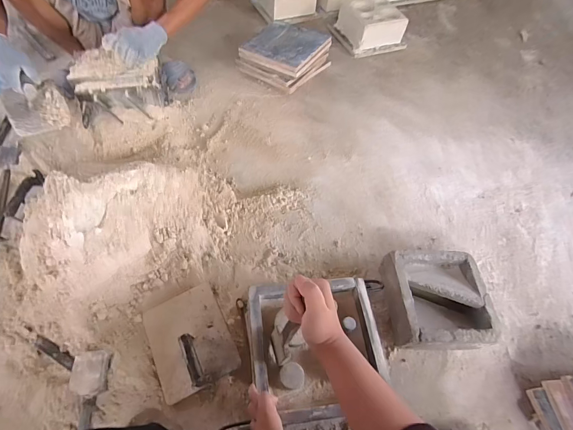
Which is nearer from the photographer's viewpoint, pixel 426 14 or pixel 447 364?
pixel 447 364

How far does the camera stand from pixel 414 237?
870mm

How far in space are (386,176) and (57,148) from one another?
3.201 ft

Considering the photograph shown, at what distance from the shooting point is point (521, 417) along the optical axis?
26.16 inches

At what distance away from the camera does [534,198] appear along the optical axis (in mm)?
944

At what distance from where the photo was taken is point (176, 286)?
0.739 m

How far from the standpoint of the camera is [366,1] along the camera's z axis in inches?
50.42

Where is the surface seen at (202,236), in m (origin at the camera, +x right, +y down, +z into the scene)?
(-0.213, 0.054, 0.790)

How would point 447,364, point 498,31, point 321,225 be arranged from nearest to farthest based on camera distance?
point 447,364 → point 321,225 → point 498,31

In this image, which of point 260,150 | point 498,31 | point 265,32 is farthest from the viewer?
point 498,31

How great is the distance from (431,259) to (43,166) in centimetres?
106.1

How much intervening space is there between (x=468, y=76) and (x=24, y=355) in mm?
1576

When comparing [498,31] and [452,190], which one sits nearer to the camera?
[452,190]

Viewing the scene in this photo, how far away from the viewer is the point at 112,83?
864 mm

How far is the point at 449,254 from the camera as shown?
2.444 ft

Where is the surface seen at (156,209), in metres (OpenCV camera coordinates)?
(-0.310, -0.012, 0.750)

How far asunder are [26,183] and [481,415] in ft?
3.903

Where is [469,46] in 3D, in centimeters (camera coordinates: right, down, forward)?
(73.4, -67.8, 136.1)

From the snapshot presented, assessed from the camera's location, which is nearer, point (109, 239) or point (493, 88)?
point (109, 239)

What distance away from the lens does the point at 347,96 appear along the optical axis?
3.630 feet

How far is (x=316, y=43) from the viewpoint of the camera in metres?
1.145

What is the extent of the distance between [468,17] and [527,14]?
0.263m

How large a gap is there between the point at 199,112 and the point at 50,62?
1.984 ft
